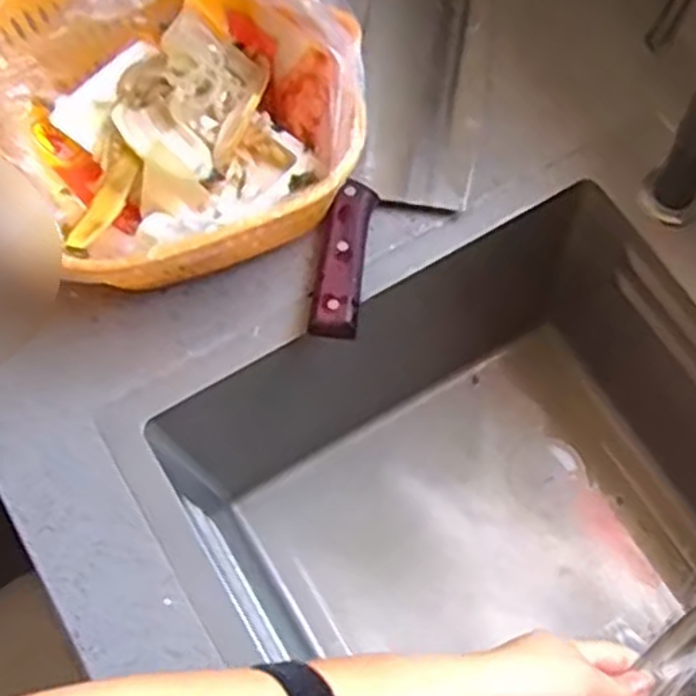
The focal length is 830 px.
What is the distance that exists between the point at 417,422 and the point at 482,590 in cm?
15.8

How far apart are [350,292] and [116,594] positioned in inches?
9.31

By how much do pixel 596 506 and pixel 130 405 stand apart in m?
0.396

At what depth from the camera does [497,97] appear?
0.636m

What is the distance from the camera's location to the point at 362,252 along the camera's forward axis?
567 millimetres

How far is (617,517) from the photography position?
693 millimetres

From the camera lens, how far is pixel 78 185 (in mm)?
576

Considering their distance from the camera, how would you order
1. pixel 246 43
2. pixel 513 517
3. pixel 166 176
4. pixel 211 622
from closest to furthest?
pixel 211 622, pixel 166 176, pixel 246 43, pixel 513 517

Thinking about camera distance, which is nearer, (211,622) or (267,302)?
(211,622)

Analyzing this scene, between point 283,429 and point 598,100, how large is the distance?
352 mm

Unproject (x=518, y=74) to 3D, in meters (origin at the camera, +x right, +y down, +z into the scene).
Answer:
(0.131, -0.204, 0.650)

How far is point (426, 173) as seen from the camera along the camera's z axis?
60.7 cm

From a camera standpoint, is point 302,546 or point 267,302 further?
point 302,546

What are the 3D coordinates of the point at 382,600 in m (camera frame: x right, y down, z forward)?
(0.029, 0.215, 0.682)

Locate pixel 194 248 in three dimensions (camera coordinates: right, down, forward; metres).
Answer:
(-0.086, -0.054, 0.497)

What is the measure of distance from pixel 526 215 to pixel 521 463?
0.230 m

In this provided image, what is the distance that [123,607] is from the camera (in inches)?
19.37

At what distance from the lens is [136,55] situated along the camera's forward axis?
2.000 ft

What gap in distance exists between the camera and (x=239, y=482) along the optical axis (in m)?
0.704

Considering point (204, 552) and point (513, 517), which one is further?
point (513, 517)

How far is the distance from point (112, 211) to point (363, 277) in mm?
162

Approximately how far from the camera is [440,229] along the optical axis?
1.935ft

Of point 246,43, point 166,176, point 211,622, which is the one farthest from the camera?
point 246,43
